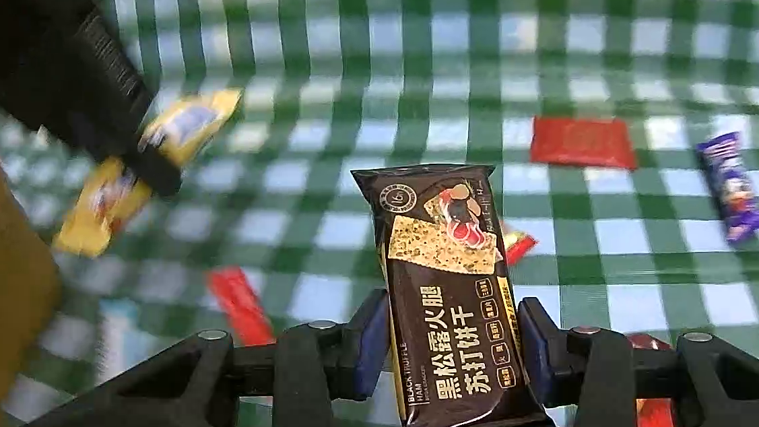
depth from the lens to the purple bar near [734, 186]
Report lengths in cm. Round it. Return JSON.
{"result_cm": 32}

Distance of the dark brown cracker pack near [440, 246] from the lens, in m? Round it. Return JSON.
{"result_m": 0.15}

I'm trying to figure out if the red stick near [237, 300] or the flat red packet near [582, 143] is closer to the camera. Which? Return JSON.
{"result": "red stick"}

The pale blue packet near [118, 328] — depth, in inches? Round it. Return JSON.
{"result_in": 10}

